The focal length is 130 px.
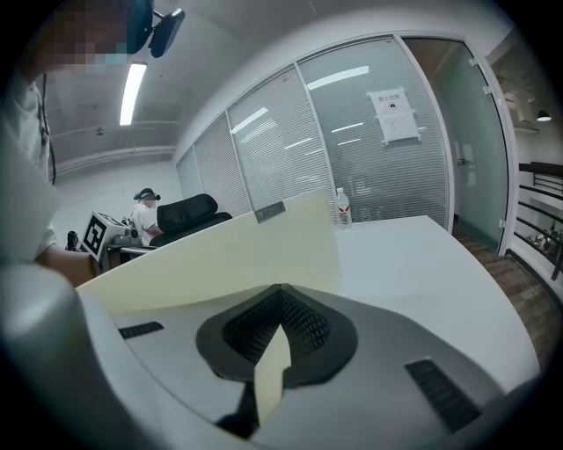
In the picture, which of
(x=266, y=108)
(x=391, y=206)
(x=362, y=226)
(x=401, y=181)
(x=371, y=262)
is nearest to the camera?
(x=371, y=262)

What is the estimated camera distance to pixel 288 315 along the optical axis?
88mm

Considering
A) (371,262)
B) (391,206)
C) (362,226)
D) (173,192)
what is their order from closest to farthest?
(371,262)
(362,226)
(391,206)
(173,192)

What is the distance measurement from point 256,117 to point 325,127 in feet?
2.715

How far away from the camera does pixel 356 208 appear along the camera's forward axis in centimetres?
113.6

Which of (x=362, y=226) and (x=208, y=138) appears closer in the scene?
(x=362, y=226)

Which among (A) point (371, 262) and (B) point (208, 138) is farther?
(B) point (208, 138)

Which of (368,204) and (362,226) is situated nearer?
(362,226)

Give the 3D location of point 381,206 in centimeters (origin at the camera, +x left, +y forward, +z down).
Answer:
(-88.1, 101.9, -14.3)

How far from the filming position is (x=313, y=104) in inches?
38.61

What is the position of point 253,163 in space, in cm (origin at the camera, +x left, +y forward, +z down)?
(33.8, 151.2, -71.4)

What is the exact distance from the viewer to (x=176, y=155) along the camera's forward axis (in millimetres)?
2357

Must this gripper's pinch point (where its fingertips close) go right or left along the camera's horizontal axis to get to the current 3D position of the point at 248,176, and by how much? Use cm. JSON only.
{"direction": "left", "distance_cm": 41.4}

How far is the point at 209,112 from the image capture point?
1570 millimetres

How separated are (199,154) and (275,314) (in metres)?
2.676

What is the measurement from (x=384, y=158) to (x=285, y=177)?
0.952m

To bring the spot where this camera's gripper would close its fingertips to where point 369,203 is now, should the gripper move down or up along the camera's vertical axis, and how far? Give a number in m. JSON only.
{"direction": "up", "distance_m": 0.228}

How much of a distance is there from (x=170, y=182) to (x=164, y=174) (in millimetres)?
235

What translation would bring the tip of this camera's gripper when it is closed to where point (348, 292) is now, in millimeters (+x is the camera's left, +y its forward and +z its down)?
(-178, 191, 124)

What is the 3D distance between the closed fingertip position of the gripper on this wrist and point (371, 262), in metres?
0.407

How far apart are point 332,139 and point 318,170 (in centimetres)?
31.9

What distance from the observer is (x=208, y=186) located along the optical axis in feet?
6.781

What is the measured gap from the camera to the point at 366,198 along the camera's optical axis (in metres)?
1.062

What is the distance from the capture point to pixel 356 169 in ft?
3.358

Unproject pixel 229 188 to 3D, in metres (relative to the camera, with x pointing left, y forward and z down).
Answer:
(0.768, 1.837, -0.504)

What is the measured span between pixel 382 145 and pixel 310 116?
68.4 centimetres

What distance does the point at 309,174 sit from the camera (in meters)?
1.241
